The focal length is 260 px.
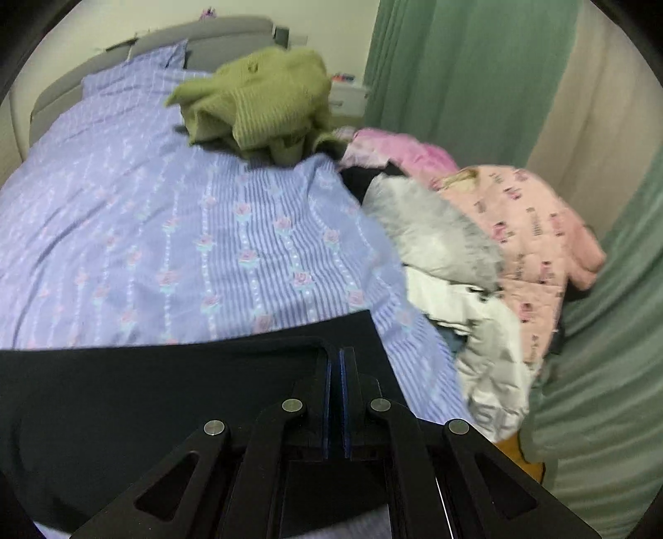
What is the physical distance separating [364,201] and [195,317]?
35.4 centimetres

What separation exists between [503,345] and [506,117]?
866mm

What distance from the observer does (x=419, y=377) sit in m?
0.26

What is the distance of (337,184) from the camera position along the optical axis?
402mm

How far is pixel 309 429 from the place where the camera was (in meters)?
0.07

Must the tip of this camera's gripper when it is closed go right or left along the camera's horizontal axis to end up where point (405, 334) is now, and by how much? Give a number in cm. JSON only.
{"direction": "right", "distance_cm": 7.8}

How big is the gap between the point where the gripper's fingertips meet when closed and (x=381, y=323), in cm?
15.9

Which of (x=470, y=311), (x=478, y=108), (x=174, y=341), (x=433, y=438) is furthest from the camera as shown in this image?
(x=478, y=108)

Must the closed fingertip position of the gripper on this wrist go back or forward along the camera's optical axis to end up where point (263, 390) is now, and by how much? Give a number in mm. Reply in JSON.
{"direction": "forward", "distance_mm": 83}

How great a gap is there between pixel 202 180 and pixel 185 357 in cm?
28.6

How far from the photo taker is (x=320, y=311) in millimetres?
267

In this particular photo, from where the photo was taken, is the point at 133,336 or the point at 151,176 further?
the point at 151,176

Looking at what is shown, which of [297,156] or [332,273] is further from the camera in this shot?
[297,156]

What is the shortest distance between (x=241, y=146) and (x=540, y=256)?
0.60 m

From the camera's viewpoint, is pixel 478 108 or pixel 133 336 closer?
pixel 133 336

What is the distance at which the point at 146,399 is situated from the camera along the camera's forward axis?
0.17 metres

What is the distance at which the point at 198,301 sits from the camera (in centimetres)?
24.5

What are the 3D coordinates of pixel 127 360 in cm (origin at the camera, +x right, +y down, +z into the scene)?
(-21.5, 7.8, 18.8)

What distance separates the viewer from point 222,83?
38.6 cm

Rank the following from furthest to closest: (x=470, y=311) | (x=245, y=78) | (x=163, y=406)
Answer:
(x=245, y=78) → (x=470, y=311) → (x=163, y=406)

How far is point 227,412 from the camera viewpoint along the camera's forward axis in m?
0.19

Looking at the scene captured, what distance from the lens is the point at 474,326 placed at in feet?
1.12

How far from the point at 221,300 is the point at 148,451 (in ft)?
0.59

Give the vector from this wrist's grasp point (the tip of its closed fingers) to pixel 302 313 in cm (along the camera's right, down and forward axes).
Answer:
(-3.6, -0.7, 13.3)

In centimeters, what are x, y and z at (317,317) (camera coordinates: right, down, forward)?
(-2.0, 3.4, 26.4)

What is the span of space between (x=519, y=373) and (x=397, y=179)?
404 millimetres

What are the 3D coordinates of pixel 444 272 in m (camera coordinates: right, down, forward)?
(0.165, -0.019, 0.365)
